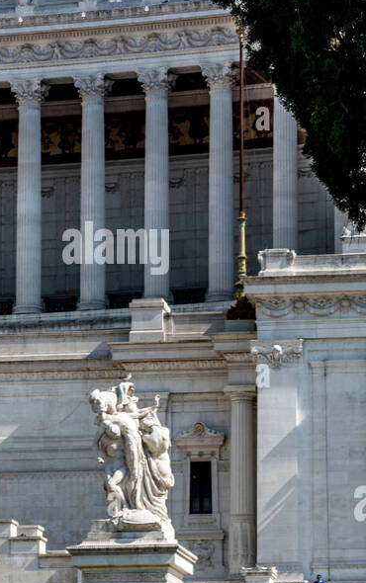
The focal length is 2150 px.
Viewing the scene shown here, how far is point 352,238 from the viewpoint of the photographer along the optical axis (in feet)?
204

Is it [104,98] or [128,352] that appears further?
[104,98]

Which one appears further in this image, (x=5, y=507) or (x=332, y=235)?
(x=332, y=235)

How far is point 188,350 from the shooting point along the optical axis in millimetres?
61658

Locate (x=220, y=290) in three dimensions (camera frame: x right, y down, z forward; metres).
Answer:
(1.23, -0.05, 71.32)

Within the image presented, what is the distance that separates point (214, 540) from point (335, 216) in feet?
50.8

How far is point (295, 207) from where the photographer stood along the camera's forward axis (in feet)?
232

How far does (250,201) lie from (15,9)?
1097 cm

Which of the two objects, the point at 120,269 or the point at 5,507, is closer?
the point at 5,507

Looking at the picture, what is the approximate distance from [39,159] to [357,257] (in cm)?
1864

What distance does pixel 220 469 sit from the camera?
6062 centimetres

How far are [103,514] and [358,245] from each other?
34.9 feet

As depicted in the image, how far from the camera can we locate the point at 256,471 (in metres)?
59.4

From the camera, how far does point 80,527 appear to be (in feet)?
201

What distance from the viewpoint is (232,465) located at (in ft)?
197

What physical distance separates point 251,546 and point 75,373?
8.67 metres

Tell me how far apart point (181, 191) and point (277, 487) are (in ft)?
76.2

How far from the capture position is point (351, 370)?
58.2m

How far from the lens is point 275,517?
2268 inches

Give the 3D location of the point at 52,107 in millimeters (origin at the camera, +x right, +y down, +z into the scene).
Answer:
(-4838, -6863, 79772)

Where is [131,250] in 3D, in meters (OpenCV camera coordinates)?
(-1.85, -1.46, 76.54)
